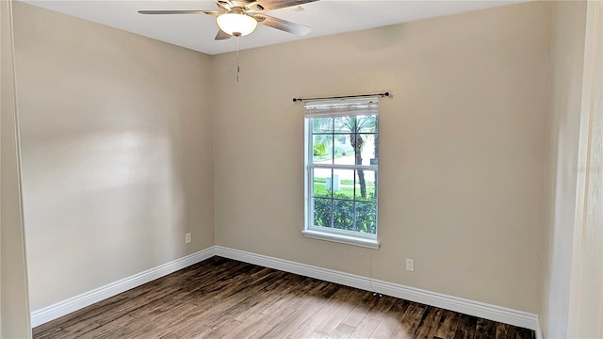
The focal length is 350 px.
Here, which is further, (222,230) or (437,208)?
(222,230)

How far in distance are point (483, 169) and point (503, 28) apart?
3.64 ft

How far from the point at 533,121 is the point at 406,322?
6.18 feet

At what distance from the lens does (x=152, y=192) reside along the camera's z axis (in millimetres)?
3752

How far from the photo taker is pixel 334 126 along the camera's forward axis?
3.70m

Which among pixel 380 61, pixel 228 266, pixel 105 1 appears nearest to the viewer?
pixel 105 1

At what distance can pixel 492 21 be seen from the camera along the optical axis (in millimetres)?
2799

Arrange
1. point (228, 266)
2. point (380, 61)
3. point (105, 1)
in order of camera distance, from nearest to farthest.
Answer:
point (105, 1) → point (380, 61) → point (228, 266)

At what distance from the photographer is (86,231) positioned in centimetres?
318

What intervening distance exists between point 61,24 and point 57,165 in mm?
1172

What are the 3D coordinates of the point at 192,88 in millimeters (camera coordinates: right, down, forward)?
(-1277, -945, 4141)

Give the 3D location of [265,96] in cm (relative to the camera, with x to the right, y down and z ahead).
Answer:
(-41, -83, 402)

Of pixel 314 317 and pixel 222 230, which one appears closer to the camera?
pixel 314 317

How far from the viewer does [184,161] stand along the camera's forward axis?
4.09m

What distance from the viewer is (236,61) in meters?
4.18

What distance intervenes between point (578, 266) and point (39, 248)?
11.3ft

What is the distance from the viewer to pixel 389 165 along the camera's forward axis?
3.33m

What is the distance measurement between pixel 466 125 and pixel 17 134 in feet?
9.96

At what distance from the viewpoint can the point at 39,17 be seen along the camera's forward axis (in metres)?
2.78

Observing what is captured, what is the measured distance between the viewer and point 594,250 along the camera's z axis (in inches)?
22.7

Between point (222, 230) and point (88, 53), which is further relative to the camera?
point (222, 230)

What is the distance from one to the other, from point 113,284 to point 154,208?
2.72 feet

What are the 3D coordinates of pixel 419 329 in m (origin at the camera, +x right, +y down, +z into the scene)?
(0.94, 1.27, 2.82)
